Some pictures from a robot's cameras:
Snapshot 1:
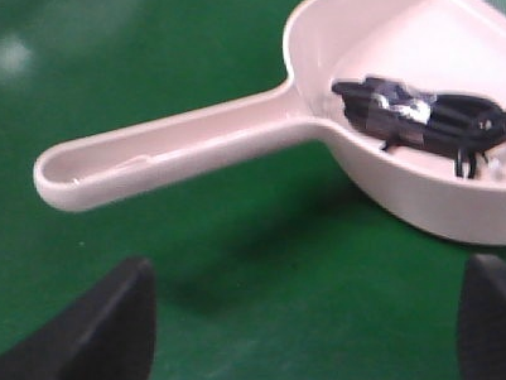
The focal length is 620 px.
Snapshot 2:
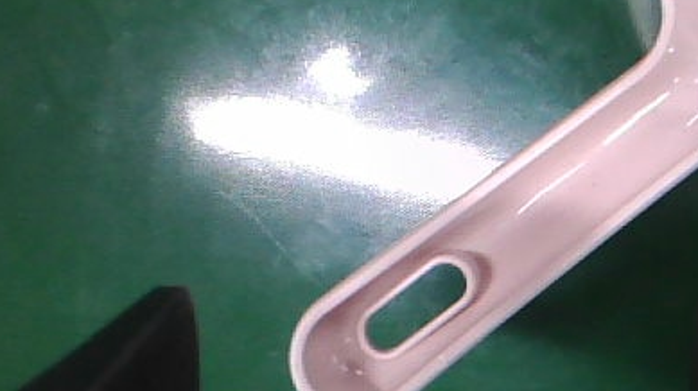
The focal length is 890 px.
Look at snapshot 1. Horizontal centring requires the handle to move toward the right.
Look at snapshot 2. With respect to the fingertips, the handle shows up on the right side of the frame.
